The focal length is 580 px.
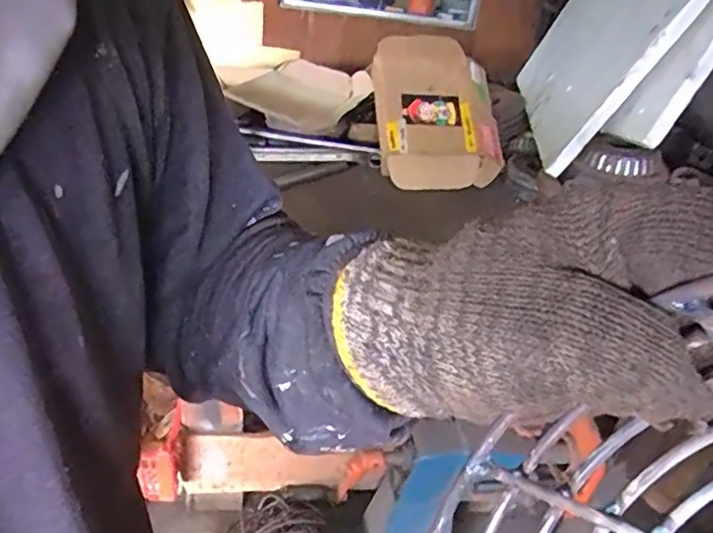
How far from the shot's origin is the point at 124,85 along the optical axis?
21.2cm

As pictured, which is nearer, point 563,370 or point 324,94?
point 563,370

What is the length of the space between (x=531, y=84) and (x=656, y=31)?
16.83 inches

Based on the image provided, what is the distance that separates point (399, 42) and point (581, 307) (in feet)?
3.819

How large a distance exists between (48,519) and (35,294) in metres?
0.074

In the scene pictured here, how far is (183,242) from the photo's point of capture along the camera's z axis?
0.917 feet

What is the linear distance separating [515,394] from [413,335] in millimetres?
38

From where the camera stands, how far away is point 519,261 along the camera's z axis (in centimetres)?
17.2

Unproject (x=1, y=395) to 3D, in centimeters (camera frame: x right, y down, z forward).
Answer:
(-10.4, 3.8, 16.9)

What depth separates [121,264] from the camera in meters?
0.226

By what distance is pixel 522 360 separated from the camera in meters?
0.162

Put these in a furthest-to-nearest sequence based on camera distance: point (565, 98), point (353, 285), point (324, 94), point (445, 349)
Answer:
point (324, 94) → point (565, 98) → point (353, 285) → point (445, 349)

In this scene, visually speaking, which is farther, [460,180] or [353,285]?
[460,180]

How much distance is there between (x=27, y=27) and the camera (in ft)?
0.523

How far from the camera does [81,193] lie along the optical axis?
196 millimetres

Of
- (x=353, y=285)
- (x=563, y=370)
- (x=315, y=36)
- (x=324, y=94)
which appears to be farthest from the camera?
(x=315, y=36)

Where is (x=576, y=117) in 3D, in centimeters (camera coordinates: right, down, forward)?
(36.5, -24.7, 95.7)

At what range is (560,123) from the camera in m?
1.022

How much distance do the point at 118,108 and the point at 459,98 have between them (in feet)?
3.529

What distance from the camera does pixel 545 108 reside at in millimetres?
1116

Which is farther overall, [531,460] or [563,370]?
[531,460]

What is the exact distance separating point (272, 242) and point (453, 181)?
2.917 feet

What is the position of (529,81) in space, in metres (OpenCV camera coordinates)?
(0.383, -0.411, 1.277)
